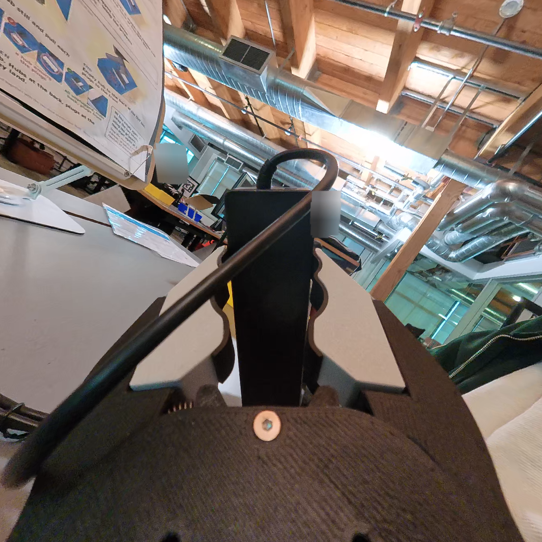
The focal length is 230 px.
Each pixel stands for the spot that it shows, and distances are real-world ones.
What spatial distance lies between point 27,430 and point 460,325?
4445 millimetres

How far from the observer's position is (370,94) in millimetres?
3008

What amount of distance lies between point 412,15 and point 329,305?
260.3 centimetres

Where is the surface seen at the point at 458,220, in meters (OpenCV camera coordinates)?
(2.195, -0.591, 2.668)

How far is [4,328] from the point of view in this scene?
17.7 cm

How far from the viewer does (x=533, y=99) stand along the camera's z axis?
6.165 feet

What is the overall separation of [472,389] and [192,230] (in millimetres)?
2919

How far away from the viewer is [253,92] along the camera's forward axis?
307.1 centimetres

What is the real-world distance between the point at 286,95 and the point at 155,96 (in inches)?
116.32

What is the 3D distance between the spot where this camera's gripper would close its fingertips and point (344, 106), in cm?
314.3

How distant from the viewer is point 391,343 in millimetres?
74

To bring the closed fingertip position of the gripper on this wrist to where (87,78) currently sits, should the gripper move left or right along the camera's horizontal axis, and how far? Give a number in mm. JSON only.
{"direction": "left", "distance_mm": 265}

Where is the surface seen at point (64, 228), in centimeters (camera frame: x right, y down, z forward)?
(-35.4, -7.2, 38.9)

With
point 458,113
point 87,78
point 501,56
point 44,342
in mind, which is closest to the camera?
point 44,342

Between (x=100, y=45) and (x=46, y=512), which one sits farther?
(x=100, y=45)

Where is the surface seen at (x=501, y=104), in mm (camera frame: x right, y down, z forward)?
(2316, -1675, 2285)

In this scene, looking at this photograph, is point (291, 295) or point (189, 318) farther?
point (291, 295)

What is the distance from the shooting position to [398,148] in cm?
242.7

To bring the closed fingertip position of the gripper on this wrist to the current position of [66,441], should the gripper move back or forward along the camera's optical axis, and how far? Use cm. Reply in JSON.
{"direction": "back", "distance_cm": 10.2}

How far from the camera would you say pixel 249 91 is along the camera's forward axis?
10.180 feet

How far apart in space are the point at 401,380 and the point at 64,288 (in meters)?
0.336

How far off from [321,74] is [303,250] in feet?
13.829

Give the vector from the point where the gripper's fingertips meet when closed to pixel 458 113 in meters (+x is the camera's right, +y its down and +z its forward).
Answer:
(2.120, -1.761, 2.417)

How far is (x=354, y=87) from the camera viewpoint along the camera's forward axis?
3.074 metres

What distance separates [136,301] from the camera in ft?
1.073

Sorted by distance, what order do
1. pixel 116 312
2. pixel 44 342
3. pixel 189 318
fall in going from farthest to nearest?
pixel 116 312
pixel 44 342
pixel 189 318

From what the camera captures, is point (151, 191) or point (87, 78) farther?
point (151, 191)
